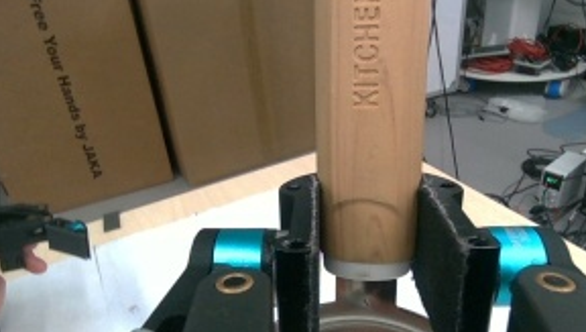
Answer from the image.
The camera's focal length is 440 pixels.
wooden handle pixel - (373, 104)
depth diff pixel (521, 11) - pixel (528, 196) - 3.3 ft
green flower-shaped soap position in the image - no green flower-shaped soap visible
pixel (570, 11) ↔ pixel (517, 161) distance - 5.7 ft
